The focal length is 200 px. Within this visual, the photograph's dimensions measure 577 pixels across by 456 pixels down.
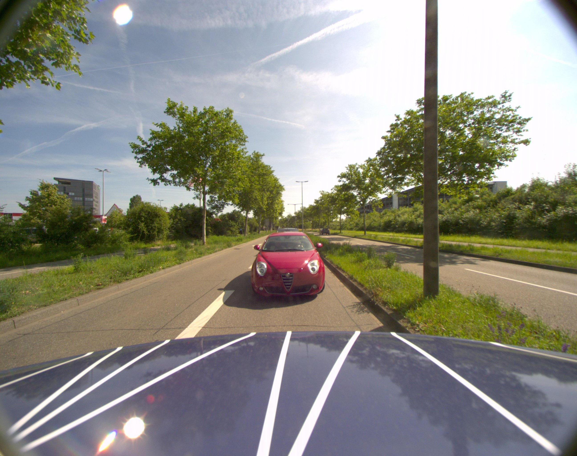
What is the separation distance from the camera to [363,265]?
23.2 ft

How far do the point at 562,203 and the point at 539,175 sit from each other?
860cm

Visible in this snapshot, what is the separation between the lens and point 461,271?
7770 millimetres

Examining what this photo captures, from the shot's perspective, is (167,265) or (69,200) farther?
(69,200)

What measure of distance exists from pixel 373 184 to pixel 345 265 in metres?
25.6

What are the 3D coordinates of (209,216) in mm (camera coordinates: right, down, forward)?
(-12196, -2022, 30790)

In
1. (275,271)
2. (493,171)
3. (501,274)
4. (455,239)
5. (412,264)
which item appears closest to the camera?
(275,271)

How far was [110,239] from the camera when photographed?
52.9 ft

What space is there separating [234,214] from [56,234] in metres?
39.6

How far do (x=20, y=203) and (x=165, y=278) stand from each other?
70.7 feet

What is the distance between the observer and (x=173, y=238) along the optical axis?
79.4 ft

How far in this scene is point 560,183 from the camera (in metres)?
20.6

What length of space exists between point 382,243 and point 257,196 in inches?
629

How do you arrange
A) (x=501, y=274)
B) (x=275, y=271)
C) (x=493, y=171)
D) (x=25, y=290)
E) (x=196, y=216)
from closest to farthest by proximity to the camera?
(x=275, y=271) < (x=25, y=290) < (x=501, y=274) < (x=493, y=171) < (x=196, y=216)

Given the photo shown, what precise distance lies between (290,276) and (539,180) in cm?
3635

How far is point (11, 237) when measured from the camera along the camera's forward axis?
389 inches

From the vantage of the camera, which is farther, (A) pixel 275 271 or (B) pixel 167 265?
(B) pixel 167 265

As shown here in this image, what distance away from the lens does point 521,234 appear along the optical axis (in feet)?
63.4

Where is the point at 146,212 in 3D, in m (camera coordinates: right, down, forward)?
(-13.38, -1.67, 18.87)

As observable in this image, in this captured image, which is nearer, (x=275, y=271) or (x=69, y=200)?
(x=275, y=271)

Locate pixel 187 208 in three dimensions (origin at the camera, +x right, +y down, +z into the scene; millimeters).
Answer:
(-14536, -3029, 28710)

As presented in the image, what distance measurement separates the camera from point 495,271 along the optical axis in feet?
24.7

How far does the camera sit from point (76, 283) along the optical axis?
18.0 feet
